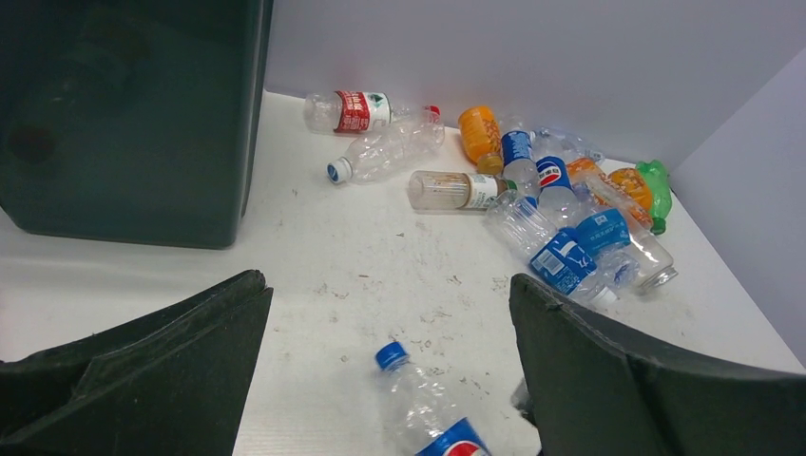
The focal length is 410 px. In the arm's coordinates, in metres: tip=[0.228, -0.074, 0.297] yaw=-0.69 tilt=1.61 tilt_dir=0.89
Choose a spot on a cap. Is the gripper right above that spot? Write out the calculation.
Cap: at (390, 355)
Going straight down, the gripper lands: below the image
Gap right in the image ≈ 0.069 m
Gap up in the image ≈ 0.087 m
Image right, in the arm's axes = (cos(yaw), sin(yaw)) = (cos(-0.69), sin(-0.69)) = (0.771, -0.637)
Image up, in the arm's axes = (-sin(yaw), cos(yaw)) = (0.637, 0.771)
Move = gap right · image right + gap up · image up = 0.069 · (0.771, -0.637) + 0.087 · (0.637, 0.771) = (0.109, 0.023) m
New position = tip + move = (0.228, -0.074) + (0.109, 0.023) = (0.337, -0.051) m
Length of the move = √(0.109² + 0.023²) = 0.111 m
Lined up (within 0.02 m)? 0.111 ≥ 0.02, so no
